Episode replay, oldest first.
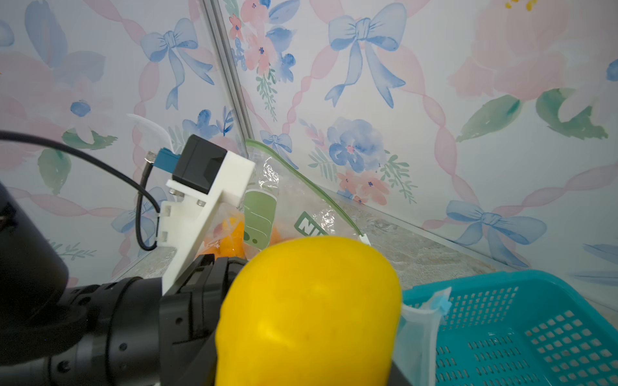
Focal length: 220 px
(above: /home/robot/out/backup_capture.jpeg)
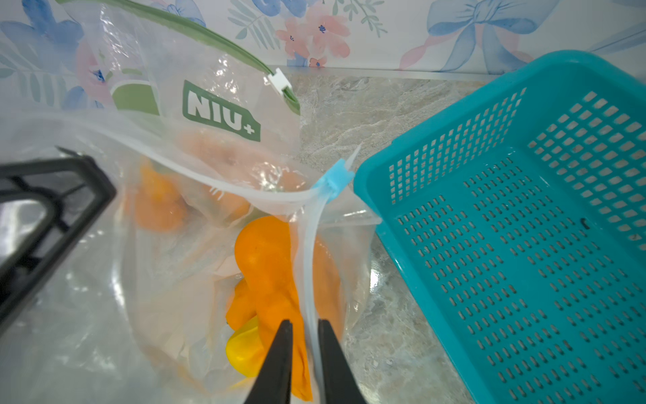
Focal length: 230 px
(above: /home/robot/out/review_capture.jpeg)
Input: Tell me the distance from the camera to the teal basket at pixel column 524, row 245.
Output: Its depth is about 0.28 meters.
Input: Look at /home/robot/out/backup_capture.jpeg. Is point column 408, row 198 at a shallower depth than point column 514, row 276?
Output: no
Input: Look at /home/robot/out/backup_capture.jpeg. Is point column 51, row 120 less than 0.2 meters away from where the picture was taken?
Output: no
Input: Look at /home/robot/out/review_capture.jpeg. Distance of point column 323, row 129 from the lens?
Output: It's 0.41 meters away.
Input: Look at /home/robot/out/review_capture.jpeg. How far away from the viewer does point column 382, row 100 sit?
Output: 0.40 meters, roughly.
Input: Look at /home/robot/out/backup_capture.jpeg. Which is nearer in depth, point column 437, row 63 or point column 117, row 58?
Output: Point column 437, row 63.
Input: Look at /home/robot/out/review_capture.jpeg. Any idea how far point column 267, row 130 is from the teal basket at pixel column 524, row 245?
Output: Best guess: 0.33 meters.
